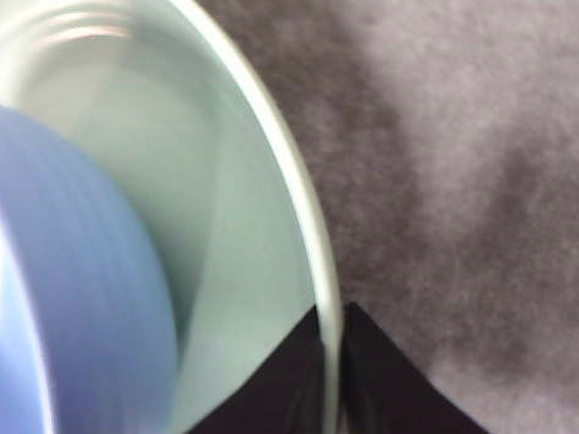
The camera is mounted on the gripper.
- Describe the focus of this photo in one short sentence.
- The photo is soft and somewhat blurry.
- From this vantage point, how far off is the plate at pixel (214,193)? Answer in mm.
- Approximately 140 millimetres.
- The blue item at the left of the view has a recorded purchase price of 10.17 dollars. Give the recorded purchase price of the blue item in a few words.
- 10.17 dollars
- How far does the camera sit from the spot at (66,212)? Answer in mm.
- Approximately 112 millimetres.
- The spot at (208,239) and the spot at (82,371): which one is nearer to the camera?
- The spot at (82,371).
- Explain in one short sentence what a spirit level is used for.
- A spirit level is used to check whether a surface is horizontal or vertical.
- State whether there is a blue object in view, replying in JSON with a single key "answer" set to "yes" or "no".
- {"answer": "yes"}
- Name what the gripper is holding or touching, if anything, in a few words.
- The rim of a pale green dish
